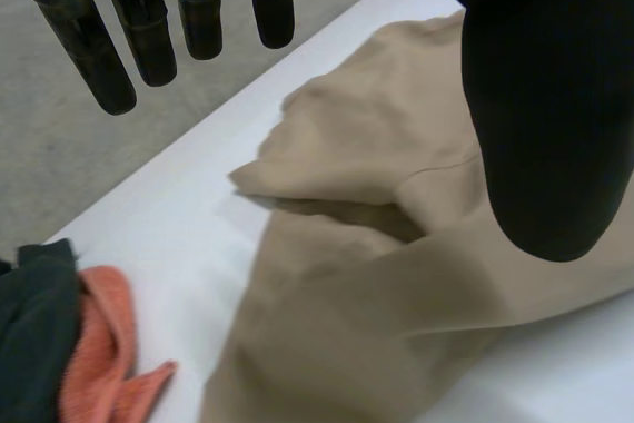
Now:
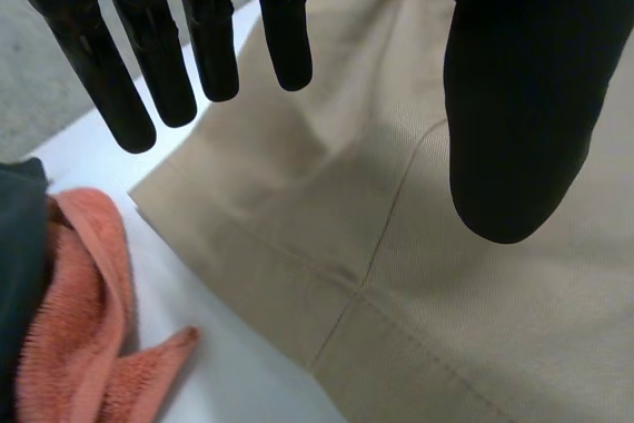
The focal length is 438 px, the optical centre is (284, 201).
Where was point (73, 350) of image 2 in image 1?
[95, 378]
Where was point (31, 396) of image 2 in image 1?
[70, 407]
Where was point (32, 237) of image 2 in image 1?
[67, 306]
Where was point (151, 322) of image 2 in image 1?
[146, 359]
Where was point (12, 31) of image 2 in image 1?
[47, 136]
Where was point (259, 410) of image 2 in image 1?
[205, 408]
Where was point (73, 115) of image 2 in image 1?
[97, 196]
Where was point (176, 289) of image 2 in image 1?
[162, 337]
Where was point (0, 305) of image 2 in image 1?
[49, 352]
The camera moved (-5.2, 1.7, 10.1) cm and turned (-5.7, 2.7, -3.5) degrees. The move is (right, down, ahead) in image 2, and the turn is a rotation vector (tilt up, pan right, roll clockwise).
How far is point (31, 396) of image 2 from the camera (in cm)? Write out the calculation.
Match in image 1: (70, 407)
Lens distortion: small
Corrected for the turn = (70, 407) rotated by (5.7, -2.7, 3.5) degrees = (42, 347)
Parallax in y = 347 − 396 = -49 px
Pixels from centre = 347 − 201 = 146 px
Depth = (focal length × move down − pixels from centre × move ahead) / parallax = (438 × 1.7 − 146 × 10.1) / (-49) = (744.6 − 1474.6) / (-49) = -730 / (-49) = 14.9 cm
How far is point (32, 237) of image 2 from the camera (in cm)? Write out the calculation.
Match in image 1: (67, 306)
Lens distortion: small
Corrected for the turn = (67, 306) rotated by (5.7, -2.7, 3.5) degrees = (40, 249)
Parallax in y = 249 − 237 = 12 px
Pixels from centre = 249 − 201 = 48 px
Depth = (focal length × move down − pixels from centre × move ahead) / parallax = (438 × 1.7 − 48 × 10.1) / 12 = (744.6 − 484.8) / 12 = 259.8 / 12 = 21.7 cm
